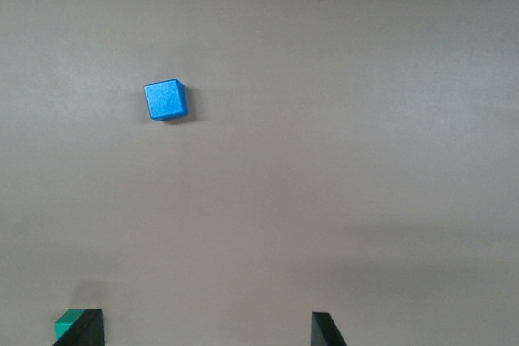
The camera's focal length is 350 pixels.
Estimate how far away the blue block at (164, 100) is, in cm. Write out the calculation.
Real size ~ 5.5 cm
Opposite edges: (147, 104), (185, 96)
Size in the image = sqrt((185 - 147)**2 + (104 - 96)**2) = 39 px
Depth = focal length * real size / size in the image = 350 * 5.5 / 39 = 49.4 cm
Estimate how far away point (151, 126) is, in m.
0.560
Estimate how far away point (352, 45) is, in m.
0.529
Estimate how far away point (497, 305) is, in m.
0.583
